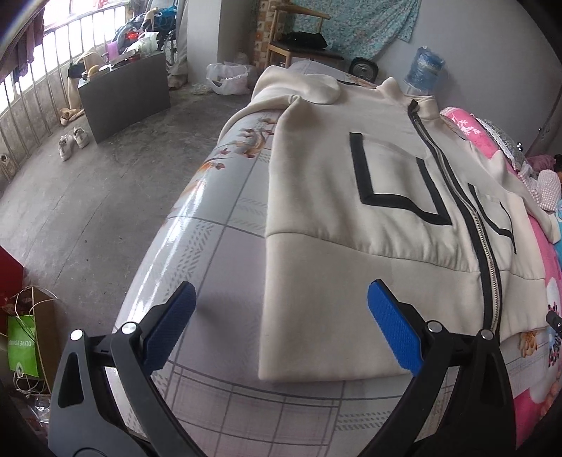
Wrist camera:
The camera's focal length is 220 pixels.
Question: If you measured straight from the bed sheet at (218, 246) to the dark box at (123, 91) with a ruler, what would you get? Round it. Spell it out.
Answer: One hundred thirty centimetres.

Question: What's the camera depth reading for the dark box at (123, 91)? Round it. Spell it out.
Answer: Seventy-eight centimetres.

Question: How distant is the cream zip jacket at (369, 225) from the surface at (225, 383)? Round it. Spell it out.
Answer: Fifteen centimetres.

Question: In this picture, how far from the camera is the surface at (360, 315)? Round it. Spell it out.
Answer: Thirteen centimetres.

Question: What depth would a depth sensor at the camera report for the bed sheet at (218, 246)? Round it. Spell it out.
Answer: Fourteen centimetres.

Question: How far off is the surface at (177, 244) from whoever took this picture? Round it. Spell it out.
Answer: Fourteen centimetres.

